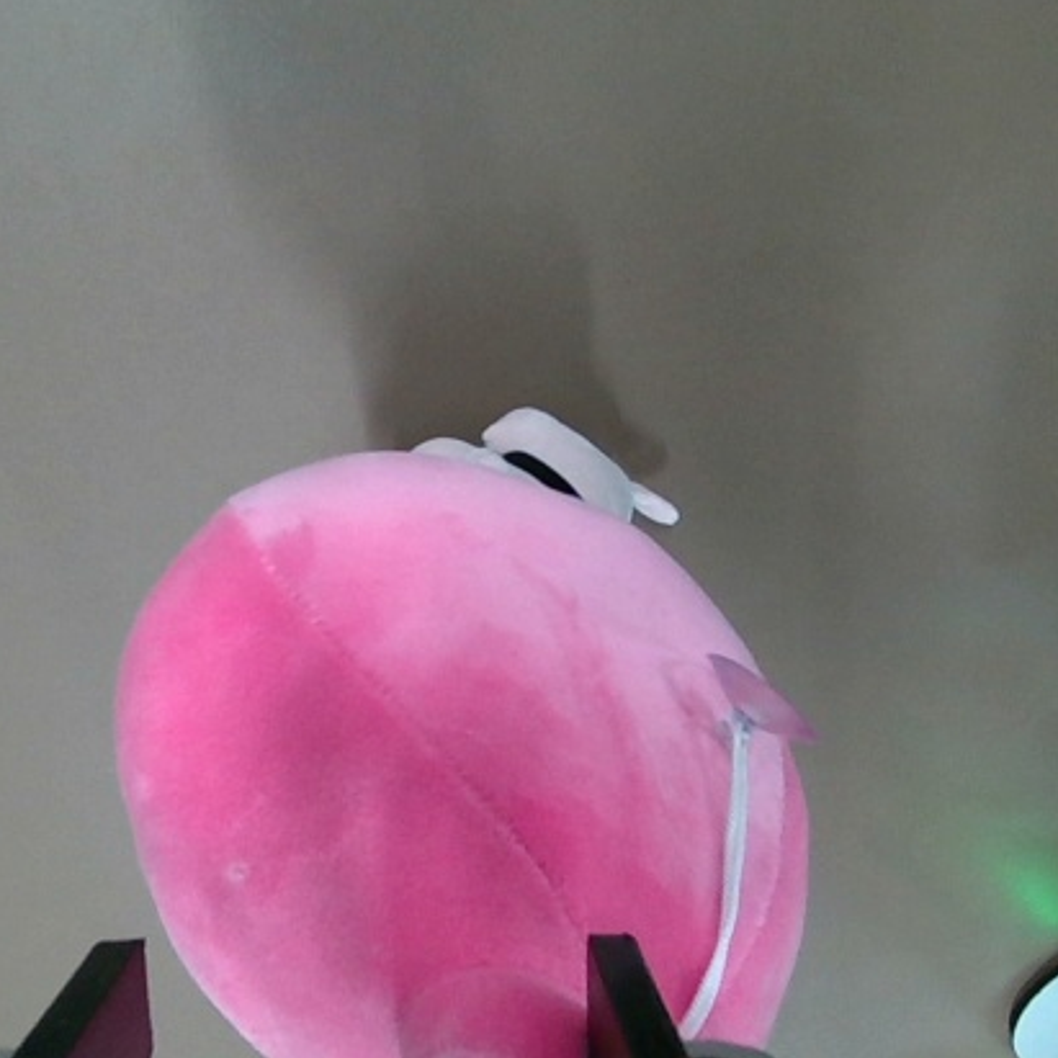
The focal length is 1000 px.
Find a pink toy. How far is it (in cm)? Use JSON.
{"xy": [444, 734], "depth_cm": 17.7}
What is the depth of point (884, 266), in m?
0.525
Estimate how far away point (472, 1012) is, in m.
0.154
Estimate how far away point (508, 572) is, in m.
0.191
